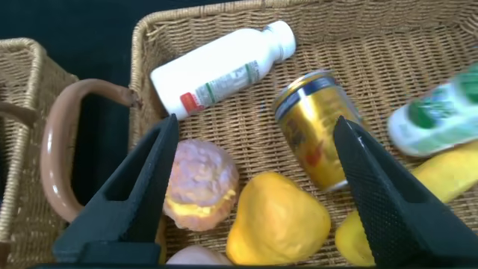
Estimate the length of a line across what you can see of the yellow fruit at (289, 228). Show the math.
Physical size ≈ 6.9 cm
Edges: (237, 212), (325, 239)
Size in pixels = √((325 − 237)² + (239 − 212)²) = 92 px
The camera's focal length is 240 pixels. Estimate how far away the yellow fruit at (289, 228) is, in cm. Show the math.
Depth = focal length × physical size / size in pixels = 240 × 6.9 / 92 = 18.0 cm
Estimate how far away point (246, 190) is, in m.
0.199
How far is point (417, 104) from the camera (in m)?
0.211
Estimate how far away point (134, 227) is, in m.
0.073
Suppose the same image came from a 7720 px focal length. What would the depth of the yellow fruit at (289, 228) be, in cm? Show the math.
Depth = focal length × physical size / size in pixels = 7720 × 6.9 / 92 = 579.0 cm
